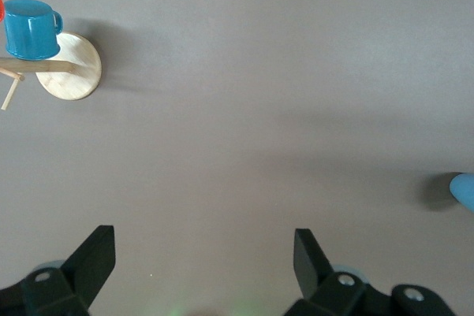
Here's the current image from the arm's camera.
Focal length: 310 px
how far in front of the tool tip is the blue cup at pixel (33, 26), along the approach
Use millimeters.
Approximately 296 millimeters.
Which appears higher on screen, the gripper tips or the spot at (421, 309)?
In the image, the gripper tips appear higher than the spot at (421, 309).
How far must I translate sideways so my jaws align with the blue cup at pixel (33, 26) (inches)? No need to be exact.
From here, 11 inches left.
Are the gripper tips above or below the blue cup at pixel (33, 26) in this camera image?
The gripper tips appear below the blue cup at pixel (33, 26) in the camera image.
